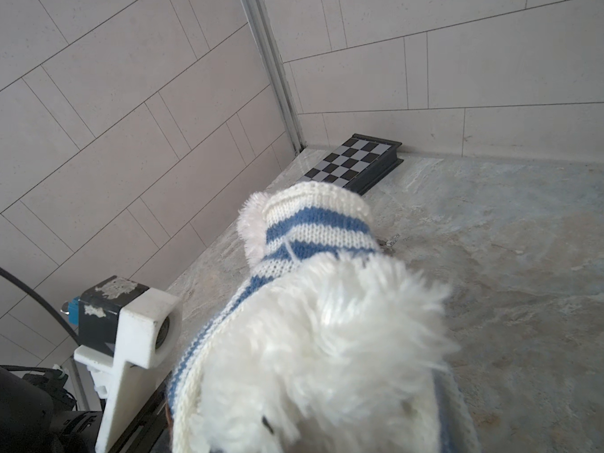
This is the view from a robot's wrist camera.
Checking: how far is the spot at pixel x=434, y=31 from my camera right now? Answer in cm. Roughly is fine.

~57 centimetres

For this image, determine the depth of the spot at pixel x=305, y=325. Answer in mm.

~82 millimetres

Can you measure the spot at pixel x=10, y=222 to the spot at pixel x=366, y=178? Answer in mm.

~675 millimetres

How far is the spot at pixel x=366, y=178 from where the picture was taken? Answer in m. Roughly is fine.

~0.64 metres

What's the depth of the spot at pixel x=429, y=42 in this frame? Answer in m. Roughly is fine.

~0.58 metres

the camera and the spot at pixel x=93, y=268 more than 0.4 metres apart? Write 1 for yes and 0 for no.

1

